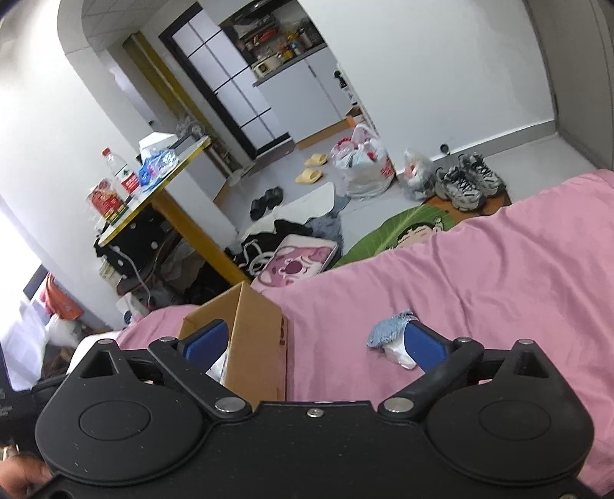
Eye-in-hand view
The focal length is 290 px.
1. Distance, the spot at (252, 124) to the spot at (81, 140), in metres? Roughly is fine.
Estimated: 1.87 m.
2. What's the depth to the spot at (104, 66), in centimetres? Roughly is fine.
About 107 cm.
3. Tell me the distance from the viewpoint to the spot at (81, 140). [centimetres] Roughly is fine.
Somewhere near 107 cm.
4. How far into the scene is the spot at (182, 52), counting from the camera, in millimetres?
The camera is 2132 mm from the spot at (182, 52).
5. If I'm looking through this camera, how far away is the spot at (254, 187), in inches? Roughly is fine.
93 in, roughly.
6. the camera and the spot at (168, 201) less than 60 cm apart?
nope
